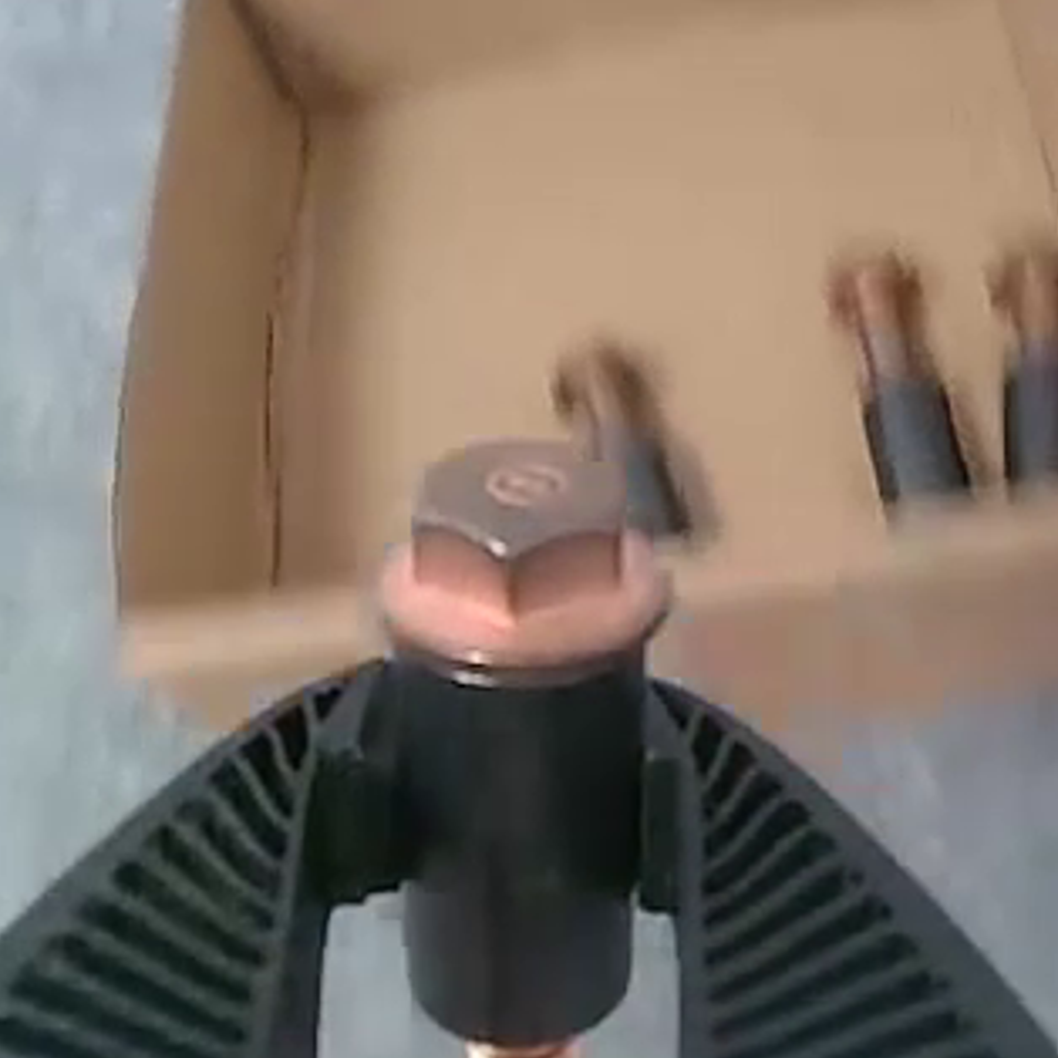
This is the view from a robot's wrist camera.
The width of the copper bolt at (877, 291) is 0.018 m.
